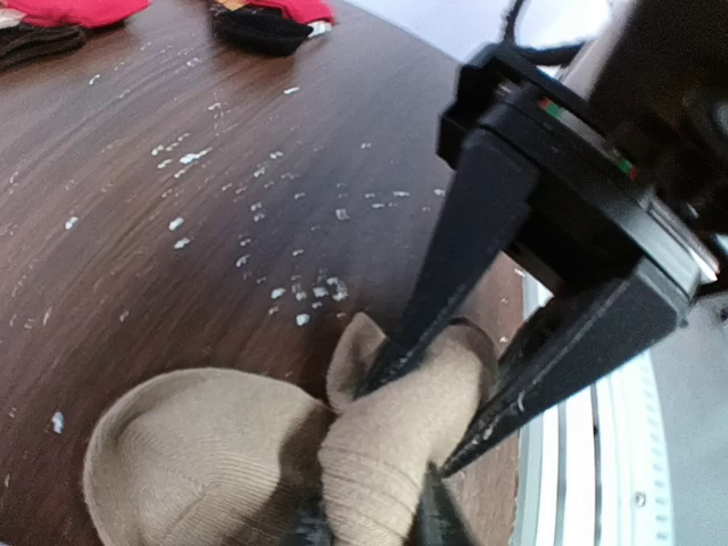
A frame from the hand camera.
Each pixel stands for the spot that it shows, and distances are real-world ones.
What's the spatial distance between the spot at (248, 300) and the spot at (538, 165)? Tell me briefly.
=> Roughly 100 millimetres in a straight line.
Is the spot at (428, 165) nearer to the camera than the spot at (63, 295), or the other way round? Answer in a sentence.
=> That's the spot at (63, 295).
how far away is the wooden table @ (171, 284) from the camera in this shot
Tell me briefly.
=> Around 117 millimetres.
